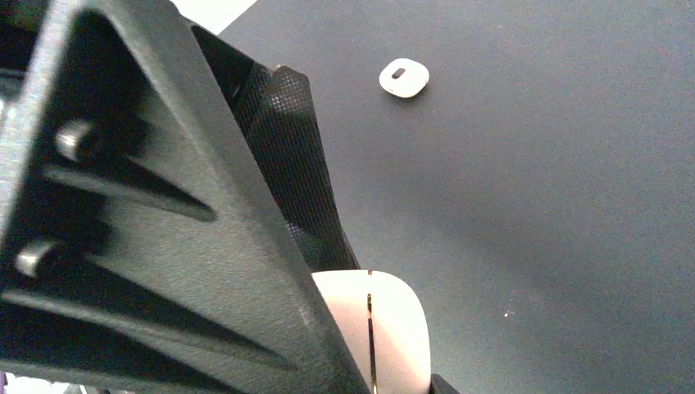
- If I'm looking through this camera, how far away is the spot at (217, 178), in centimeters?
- Around 6.3 centimeters.
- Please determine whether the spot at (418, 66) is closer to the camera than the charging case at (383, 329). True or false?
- false
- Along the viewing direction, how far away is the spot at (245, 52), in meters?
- Somewhere near 0.582 meters.
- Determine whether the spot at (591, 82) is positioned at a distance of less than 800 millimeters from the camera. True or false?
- true
